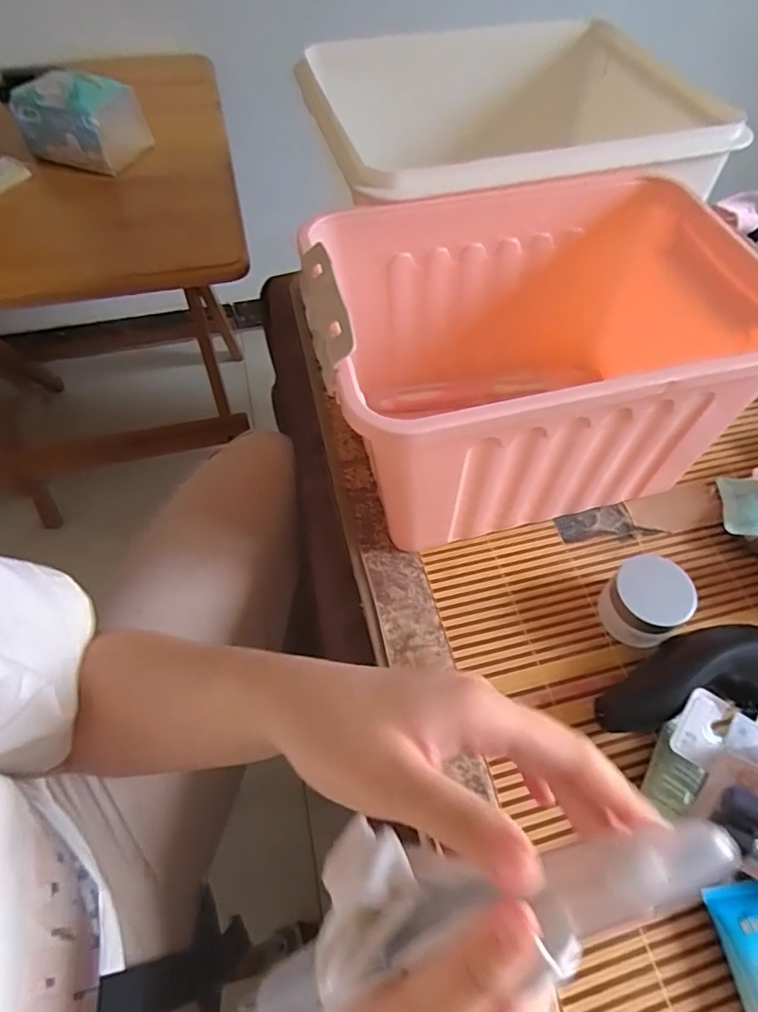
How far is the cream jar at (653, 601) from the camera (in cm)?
39.4
